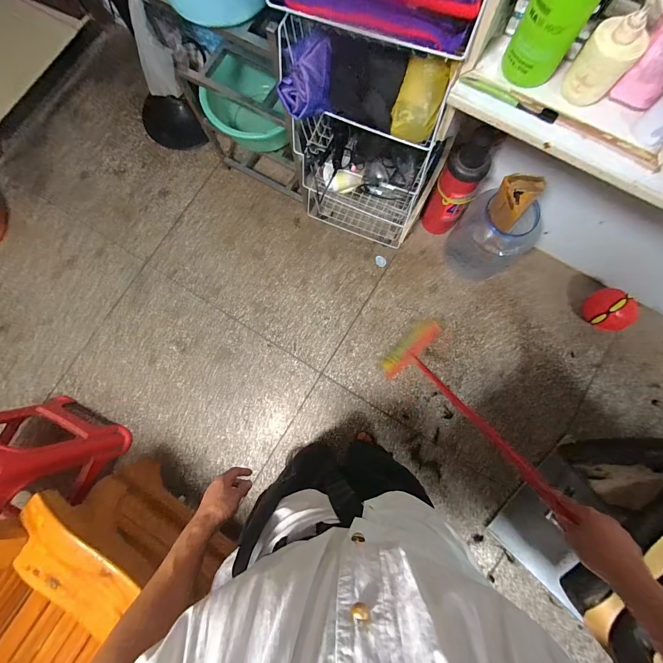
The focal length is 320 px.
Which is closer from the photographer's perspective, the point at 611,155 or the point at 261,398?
the point at 611,155

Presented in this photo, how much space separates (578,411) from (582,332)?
1.001 ft

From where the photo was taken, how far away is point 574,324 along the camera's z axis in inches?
48.97

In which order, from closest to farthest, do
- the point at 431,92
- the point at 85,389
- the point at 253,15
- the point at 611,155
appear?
the point at 611,155 < the point at 431,92 < the point at 253,15 < the point at 85,389

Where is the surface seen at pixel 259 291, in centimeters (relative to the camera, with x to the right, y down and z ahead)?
(-29.9, -16.6, 132.3)

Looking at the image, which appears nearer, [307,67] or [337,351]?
[307,67]

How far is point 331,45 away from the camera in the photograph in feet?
2.37

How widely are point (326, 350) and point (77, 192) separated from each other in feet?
4.37

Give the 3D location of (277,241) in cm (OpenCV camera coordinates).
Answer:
(-23.1, -39.0, 136.5)

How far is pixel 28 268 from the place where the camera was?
1.38 metres

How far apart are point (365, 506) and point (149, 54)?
1.25 m

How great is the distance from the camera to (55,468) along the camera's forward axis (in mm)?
988

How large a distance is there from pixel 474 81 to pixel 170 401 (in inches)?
53.25

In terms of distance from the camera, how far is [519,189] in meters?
0.84

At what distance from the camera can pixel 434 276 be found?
4.219ft

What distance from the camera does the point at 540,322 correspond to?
1250 millimetres

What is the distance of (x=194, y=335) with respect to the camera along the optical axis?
1303 millimetres

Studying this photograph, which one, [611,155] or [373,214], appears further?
[373,214]

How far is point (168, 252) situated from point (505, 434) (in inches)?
60.94

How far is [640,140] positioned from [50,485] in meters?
1.67

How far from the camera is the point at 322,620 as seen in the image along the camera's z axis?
0.650ft

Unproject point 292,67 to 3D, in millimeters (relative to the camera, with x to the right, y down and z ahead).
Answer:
(-89, -603, 724)

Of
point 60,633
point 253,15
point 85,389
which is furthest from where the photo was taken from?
point 85,389
